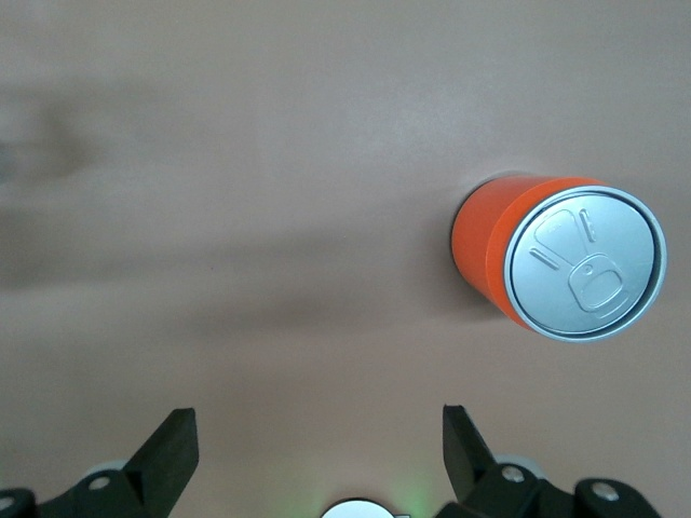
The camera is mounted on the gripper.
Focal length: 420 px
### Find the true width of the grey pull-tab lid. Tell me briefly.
16.5 cm, roughly.

